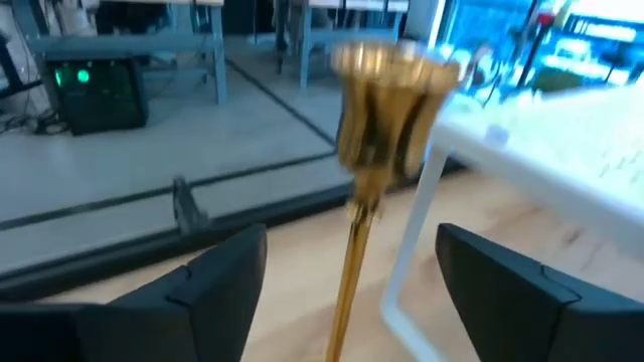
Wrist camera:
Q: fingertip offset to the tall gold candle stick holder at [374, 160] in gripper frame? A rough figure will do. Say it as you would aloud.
Right zero centimetres / up three centimetres / back one centimetre
